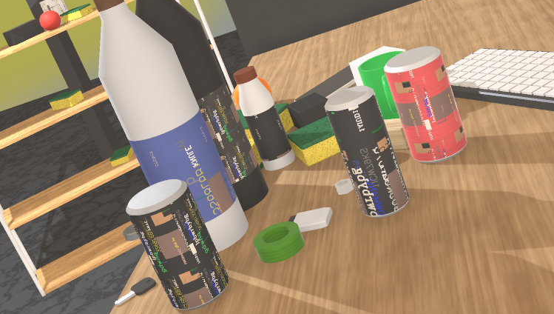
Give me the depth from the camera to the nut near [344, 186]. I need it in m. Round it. 0.88 meters
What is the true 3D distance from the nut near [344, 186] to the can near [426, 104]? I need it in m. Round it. 0.13 meters
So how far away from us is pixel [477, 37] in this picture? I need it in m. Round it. 1.25 meters
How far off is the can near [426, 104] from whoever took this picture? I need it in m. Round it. 0.85 meters
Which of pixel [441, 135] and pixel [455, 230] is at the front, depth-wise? pixel [455, 230]
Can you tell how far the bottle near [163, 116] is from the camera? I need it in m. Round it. 0.81 meters
